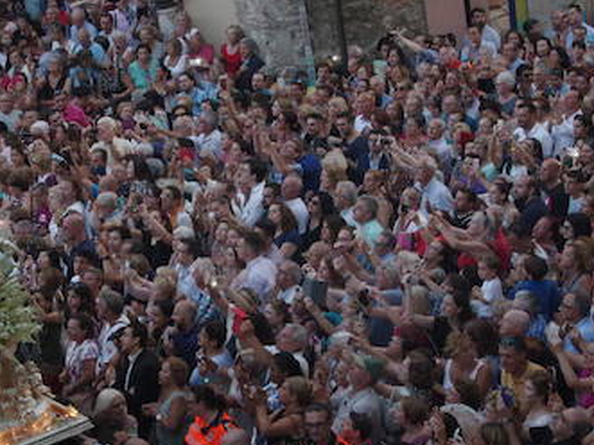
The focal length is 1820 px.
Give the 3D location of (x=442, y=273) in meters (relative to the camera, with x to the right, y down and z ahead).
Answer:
(0.98, 0.35, 12.39)

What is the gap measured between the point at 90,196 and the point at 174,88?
2895 millimetres

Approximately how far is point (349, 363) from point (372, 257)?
86.4 inches

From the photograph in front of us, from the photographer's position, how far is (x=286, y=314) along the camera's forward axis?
40.4 ft

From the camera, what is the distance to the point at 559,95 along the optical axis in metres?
15.5

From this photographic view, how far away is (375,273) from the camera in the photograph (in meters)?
12.9

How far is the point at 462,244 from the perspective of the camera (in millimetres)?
12505

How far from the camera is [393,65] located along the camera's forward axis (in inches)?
685

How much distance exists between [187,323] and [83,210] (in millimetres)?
3742

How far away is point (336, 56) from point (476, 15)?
9.86 feet

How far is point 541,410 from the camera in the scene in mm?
10366

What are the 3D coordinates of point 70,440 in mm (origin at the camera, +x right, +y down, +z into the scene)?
(-1550, 1498, 12375)

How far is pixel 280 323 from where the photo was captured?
12.3 metres

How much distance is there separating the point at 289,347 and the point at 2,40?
12.0 metres

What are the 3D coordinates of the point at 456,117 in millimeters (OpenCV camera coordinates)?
(1346, -887, 15606)

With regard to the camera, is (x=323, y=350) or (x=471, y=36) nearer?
(x=323, y=350)

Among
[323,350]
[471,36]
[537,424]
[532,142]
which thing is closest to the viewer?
[537,424]

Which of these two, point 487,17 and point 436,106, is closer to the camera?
point 436,106

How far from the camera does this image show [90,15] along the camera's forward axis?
22.6 meters

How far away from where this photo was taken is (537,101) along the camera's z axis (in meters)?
15.2

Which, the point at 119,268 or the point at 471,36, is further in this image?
the point at 471,36

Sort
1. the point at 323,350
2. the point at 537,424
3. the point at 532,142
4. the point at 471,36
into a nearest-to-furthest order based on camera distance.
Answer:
1. the point at 537,424
2. the point at 323,350
3. the point at 532,142
4. the point at 471,36

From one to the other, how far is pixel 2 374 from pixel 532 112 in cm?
507
